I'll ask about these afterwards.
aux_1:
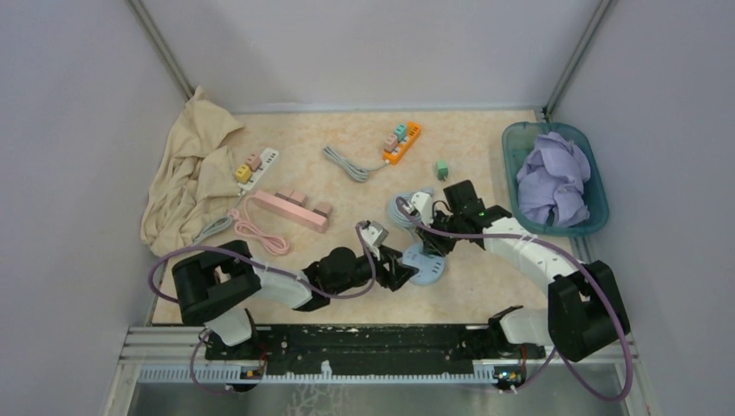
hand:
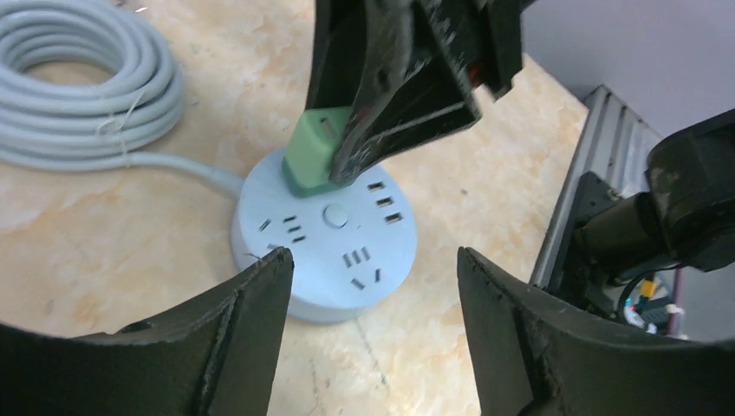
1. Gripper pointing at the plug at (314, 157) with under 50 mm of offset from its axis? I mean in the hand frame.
yep
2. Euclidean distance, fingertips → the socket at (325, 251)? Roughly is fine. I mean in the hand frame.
It measures 60 mm.
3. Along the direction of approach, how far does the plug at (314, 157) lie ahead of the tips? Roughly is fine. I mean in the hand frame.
55 mm from the fingertips.
